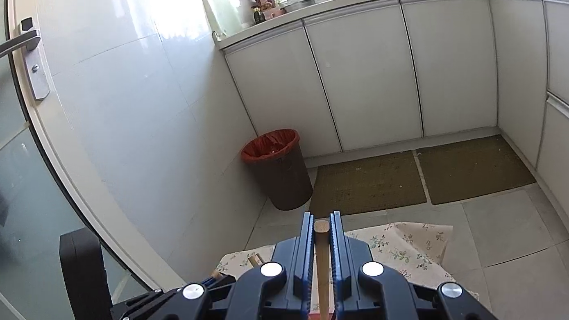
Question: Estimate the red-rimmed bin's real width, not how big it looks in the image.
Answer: 22.1 cm

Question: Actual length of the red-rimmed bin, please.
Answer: 37.0 cm

